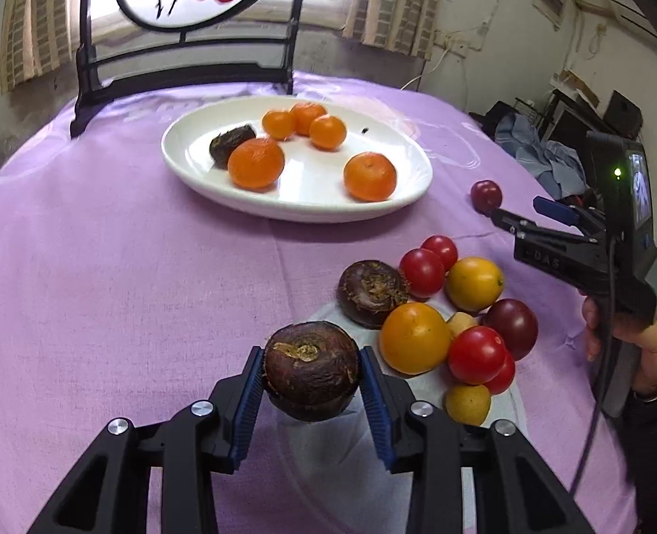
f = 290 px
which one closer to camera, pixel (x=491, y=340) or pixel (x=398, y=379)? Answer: pixel (x=398, y=379)
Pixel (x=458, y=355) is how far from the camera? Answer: 0.122 meters
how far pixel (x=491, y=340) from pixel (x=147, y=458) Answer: 0.146 meters
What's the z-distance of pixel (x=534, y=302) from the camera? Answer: 0.213 meters
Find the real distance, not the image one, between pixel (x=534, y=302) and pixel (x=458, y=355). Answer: 0.157 meters
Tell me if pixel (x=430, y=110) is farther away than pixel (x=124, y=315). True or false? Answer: true
